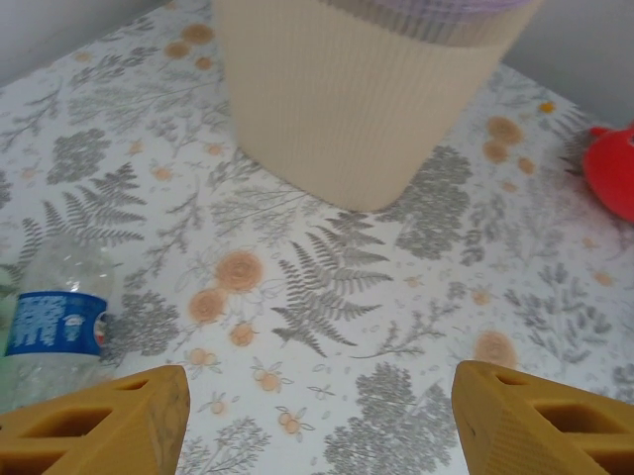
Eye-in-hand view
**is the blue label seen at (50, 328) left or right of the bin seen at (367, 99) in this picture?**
Left

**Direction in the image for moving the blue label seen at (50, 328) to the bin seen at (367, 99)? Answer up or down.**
Up

